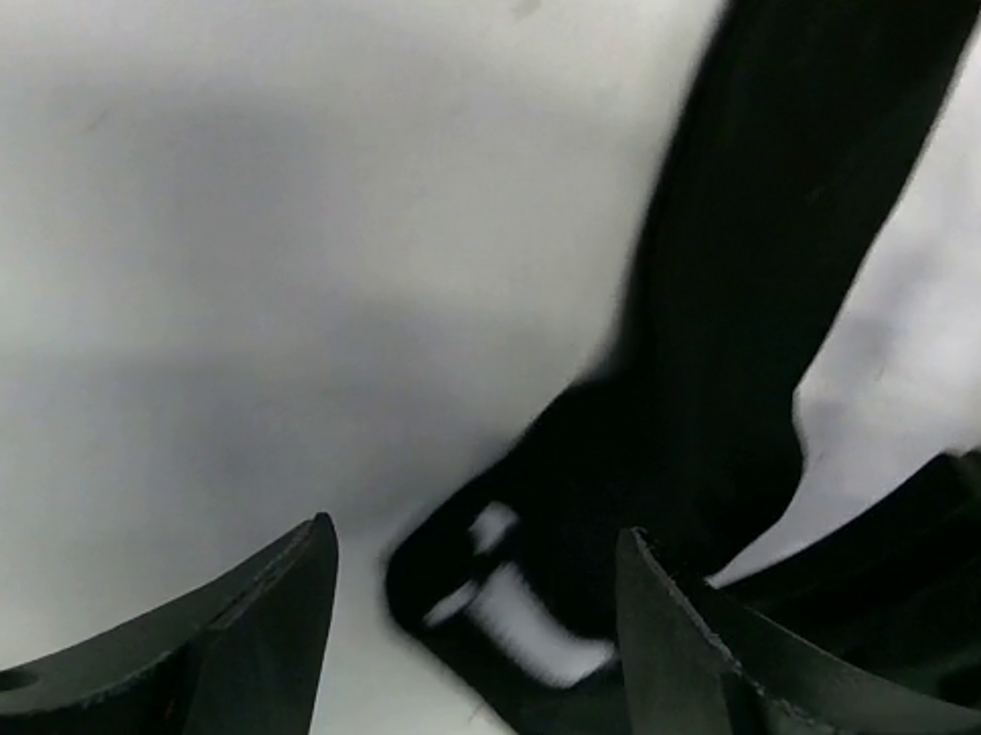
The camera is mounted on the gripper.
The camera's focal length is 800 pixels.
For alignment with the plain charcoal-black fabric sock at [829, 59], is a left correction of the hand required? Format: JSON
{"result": false}
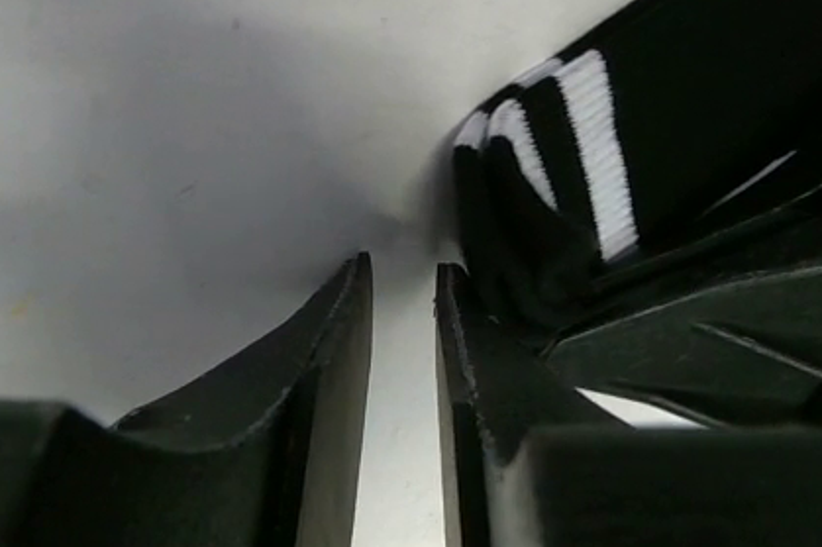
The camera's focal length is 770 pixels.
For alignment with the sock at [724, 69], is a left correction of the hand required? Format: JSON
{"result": false}
